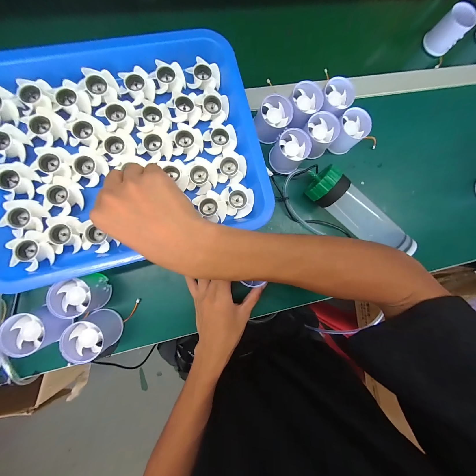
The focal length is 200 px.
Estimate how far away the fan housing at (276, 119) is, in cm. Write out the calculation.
Endpoints: (284, 97), (260, 142)
Actual size ≈ 8.3 cm
Size in the image = √((284 − 260)² + (142 − 97)²) = 51 px
Distance = focal length × actual size / size in the image = 200 × 8.3 / 51 = 32.5 cm
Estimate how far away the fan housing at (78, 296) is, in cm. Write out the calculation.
Endpoints: (46, 305), (112, 288)
Actual size ≈ 9.6 cm
Size in the image = √((112 − 46)² + (305 − 288)²) = 68 px
Distance = focal length × actual size / size in the image = 200 × 9.6 / 68 = 28.2 cm
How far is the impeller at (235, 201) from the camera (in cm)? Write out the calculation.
Endpoints: (237, 183), (237, 219)
Actual size ≈ 4.6 cm
Size in the image = 219 − 183 = 36 px
Distance = focal length × actual size / size in the image = 200 × 4.6 / 36 = 25.6 cm
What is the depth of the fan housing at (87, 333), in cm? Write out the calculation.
Endpoints: (62, 357), (120, 315)
Actual size ≈ 9.9 cm
Size in the image = √((120 − 62)² + (357 − 315)²) = 72 px
Distance = focal length × actual size / size in the image = 200 × 9.9 / 72 = 27.5 cm
